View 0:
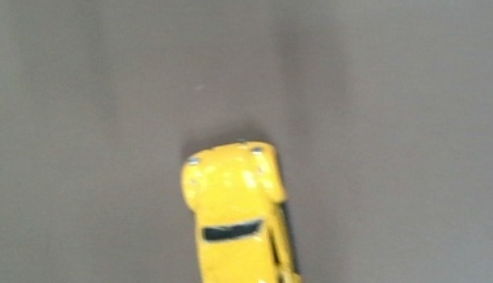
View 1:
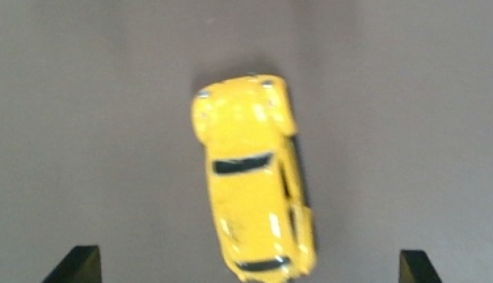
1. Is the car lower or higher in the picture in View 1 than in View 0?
higher
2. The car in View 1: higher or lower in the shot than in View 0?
higher
